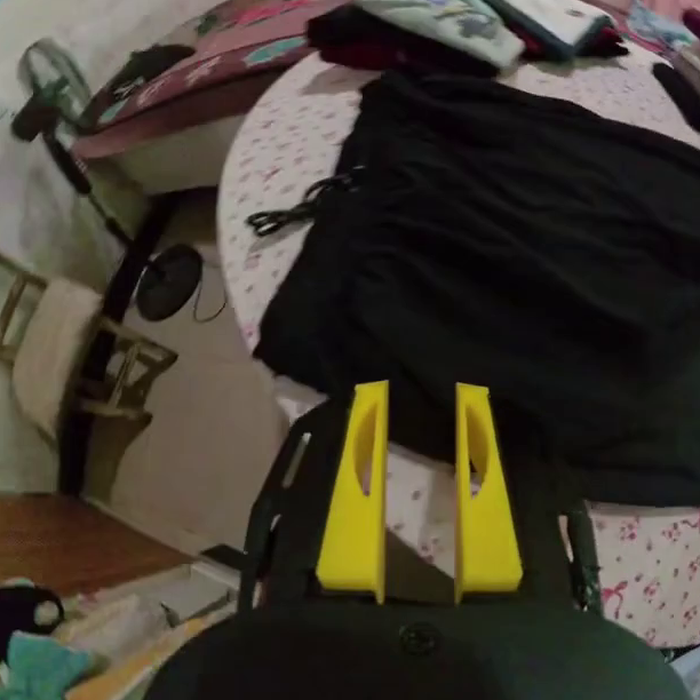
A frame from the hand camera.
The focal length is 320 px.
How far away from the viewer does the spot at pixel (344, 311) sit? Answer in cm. 23.1 cm.
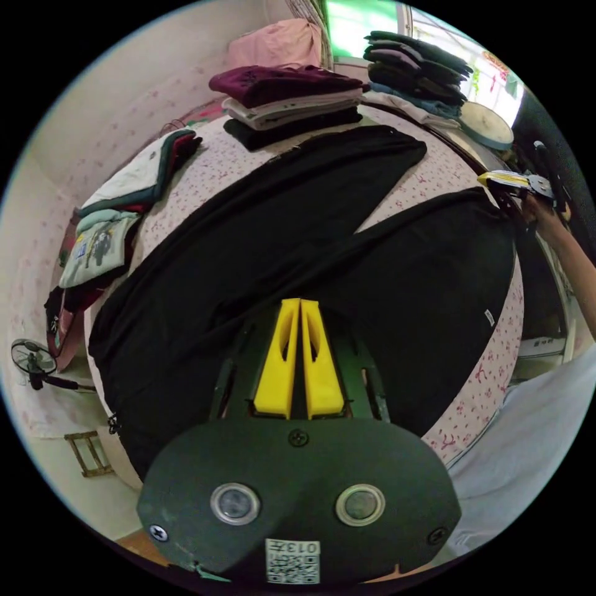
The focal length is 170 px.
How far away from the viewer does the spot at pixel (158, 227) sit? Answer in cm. 30.1 cm.
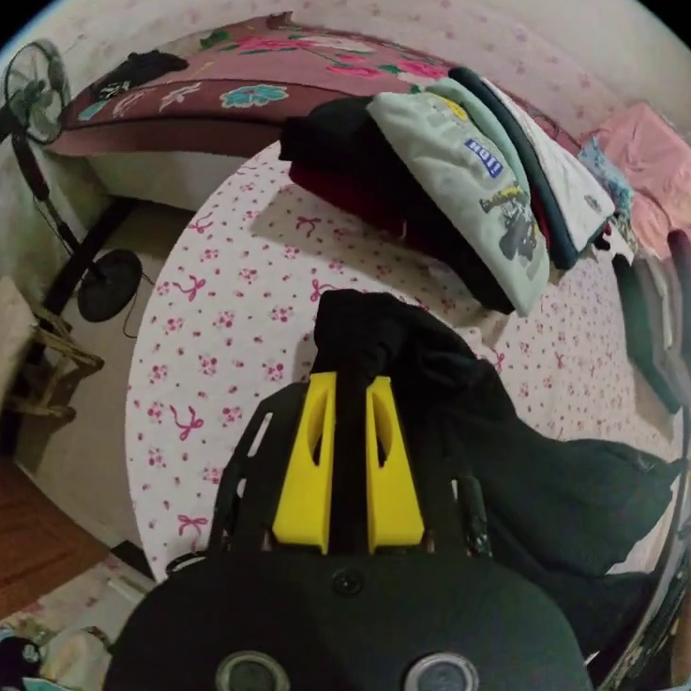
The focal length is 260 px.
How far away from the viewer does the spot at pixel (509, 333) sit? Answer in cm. 27.1 cm.
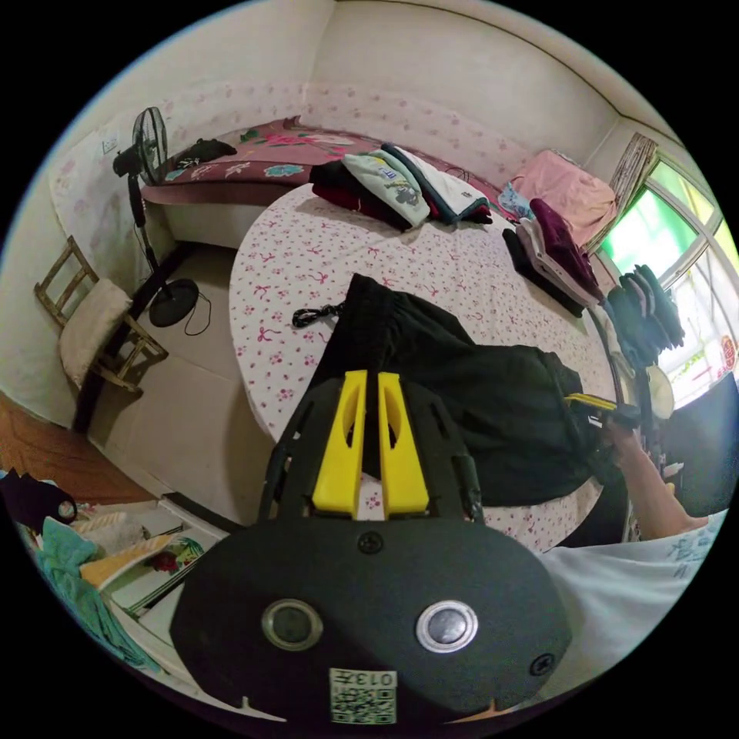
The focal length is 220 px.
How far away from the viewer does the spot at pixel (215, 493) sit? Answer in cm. 75.0 cm.
